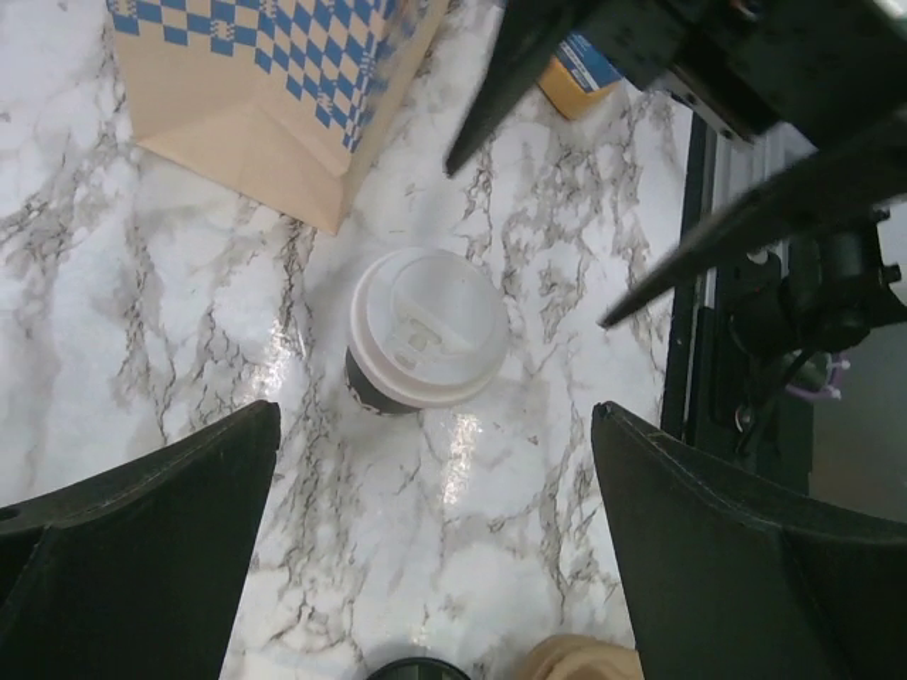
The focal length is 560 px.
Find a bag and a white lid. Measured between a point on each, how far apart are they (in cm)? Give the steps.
Bag: at (272, 98), depth ≈ 33.3 cm
White lid: at (427, 315), depth ≈ 29.0 cm
Difference in the image plane ≈ 16.4 cm
Depth difference = 33.3 - 29.0 = 4.3 cm
Straight-line distance = √(difference in the image plane² + depth difference²) = √(16.4² + 4.3²) = 17.0 cm
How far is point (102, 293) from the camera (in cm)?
35.0
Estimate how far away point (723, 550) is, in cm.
7.7
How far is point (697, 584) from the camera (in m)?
0.085
